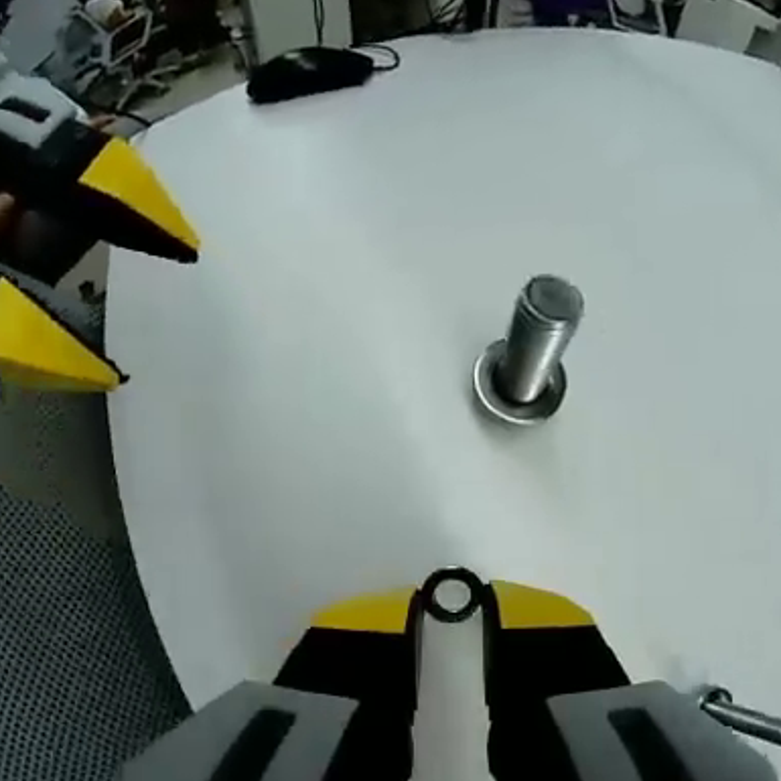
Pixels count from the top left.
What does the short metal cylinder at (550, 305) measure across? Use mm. It measures about 18 mm.
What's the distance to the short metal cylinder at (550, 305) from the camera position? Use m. It's 0.115 m away.
